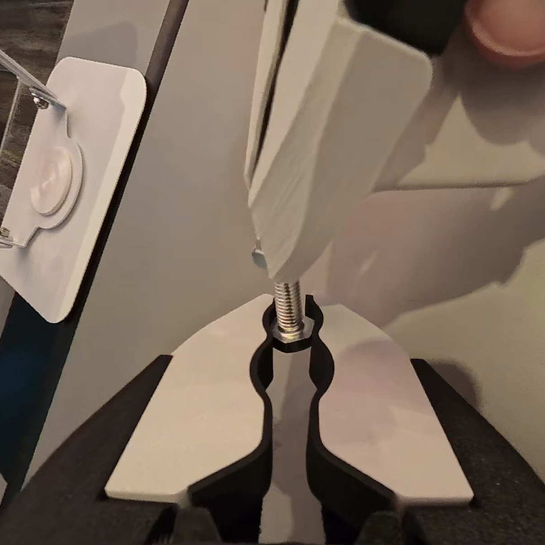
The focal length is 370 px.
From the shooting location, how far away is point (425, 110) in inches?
2.51

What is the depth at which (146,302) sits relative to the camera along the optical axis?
276mm

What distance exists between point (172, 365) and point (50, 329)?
1.005 ft

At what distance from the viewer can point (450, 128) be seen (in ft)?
0.216

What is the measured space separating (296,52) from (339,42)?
1.6 centimetres

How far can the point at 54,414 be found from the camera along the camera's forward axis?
1.034 ft

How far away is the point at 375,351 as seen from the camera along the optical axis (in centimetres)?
9.5

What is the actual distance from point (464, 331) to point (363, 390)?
0.100 m

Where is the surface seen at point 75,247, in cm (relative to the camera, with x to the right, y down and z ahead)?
(-16.9, -1.8, 33.4)

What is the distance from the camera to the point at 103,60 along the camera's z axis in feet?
1.198

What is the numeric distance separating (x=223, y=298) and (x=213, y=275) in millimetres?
18

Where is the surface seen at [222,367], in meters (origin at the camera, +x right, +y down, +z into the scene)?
(-0.012, 0.024, 0.090)

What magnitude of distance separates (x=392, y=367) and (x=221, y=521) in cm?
5.3

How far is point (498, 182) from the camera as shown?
0.238 feet

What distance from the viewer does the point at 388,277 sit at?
0.593ft

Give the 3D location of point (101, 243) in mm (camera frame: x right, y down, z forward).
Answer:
(-142, -20, 322)

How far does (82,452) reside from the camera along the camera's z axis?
0.068 m
